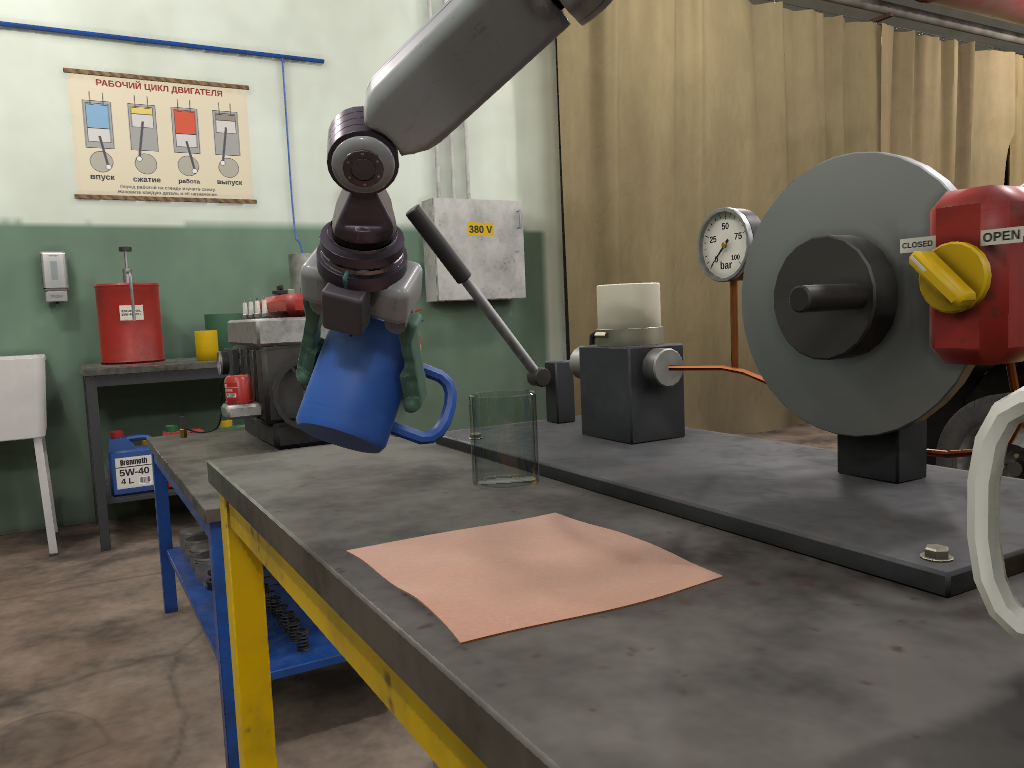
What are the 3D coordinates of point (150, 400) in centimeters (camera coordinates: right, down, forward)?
(-186.9, 8.5, 413.8)

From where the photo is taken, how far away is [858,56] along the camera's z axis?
6.24 meters

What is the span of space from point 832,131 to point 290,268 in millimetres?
4351

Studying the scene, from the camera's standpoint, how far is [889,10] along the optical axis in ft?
20.36

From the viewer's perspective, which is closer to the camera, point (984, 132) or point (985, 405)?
point (985, 405)

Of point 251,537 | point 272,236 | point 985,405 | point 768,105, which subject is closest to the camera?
point 251,537

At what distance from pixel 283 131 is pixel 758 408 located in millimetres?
3803

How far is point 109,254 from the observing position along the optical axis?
13.147 ft

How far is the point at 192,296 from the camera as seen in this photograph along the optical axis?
4.21 m

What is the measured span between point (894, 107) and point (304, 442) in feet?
20.19

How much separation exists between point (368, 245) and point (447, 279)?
4.17m

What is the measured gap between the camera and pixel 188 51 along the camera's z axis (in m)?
4.13

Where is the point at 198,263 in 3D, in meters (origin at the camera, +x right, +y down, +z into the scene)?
(-1.651, -0.634, 4.214)

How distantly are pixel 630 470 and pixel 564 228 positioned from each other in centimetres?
465.8

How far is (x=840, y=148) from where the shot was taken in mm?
6189

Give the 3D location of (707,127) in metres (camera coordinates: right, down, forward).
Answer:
(1.355, -1.777, 5.546)

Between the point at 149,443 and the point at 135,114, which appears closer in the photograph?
the point at 149,443

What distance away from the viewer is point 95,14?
12.851 ft

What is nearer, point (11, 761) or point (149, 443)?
point (11, 761)

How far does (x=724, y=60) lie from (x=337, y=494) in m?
5.63

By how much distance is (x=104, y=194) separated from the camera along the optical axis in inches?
156.65

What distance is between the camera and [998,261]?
1.724 ft

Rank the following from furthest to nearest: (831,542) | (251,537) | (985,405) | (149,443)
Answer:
(985,405)
(149,443)
(251,537)
(831,542)
